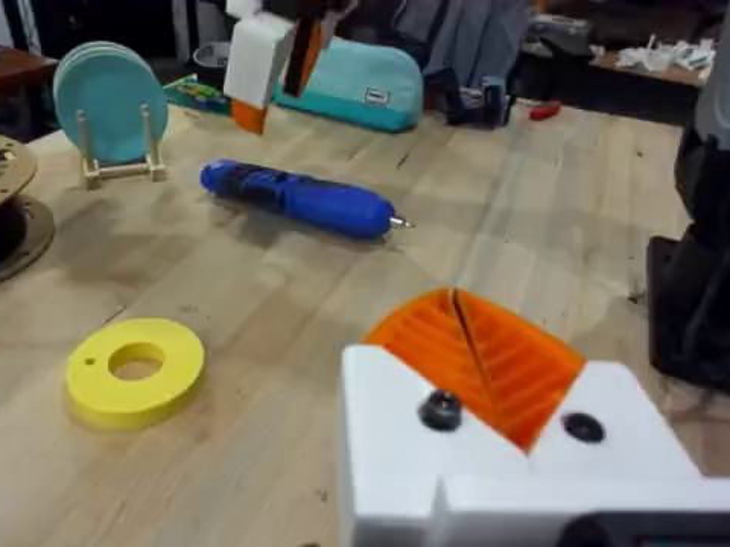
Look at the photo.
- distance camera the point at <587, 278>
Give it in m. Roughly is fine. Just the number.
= 0.52
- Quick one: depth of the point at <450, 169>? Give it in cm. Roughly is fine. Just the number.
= 68
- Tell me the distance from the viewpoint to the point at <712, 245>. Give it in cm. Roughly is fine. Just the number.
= 42
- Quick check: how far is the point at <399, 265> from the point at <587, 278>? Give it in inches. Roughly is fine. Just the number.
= 7
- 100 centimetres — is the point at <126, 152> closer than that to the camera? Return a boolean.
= True
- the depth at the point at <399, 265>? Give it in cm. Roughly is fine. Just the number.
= 51
